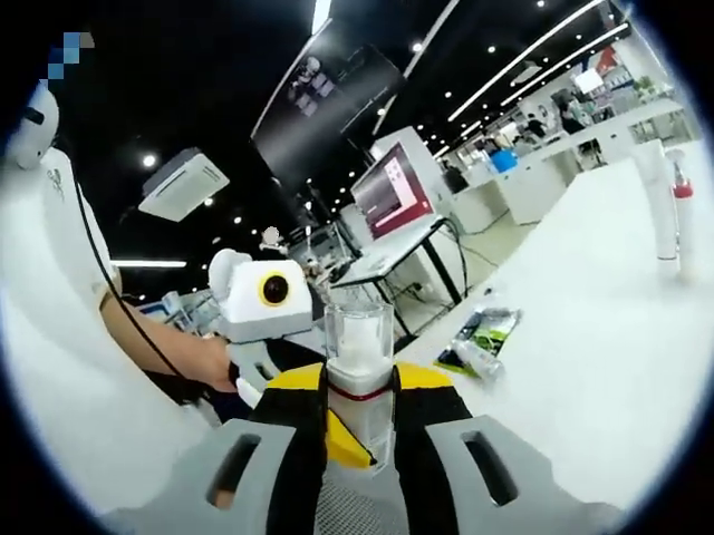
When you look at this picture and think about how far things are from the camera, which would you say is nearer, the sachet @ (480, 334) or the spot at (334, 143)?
The sachet @ (480, 334).
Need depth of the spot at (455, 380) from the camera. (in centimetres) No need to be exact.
30 cm.
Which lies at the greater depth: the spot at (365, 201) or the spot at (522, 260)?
The spot at (365, 201).
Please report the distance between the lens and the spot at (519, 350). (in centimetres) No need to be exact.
26 cm.
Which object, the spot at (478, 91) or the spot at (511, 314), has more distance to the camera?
The spot at (478, 91).
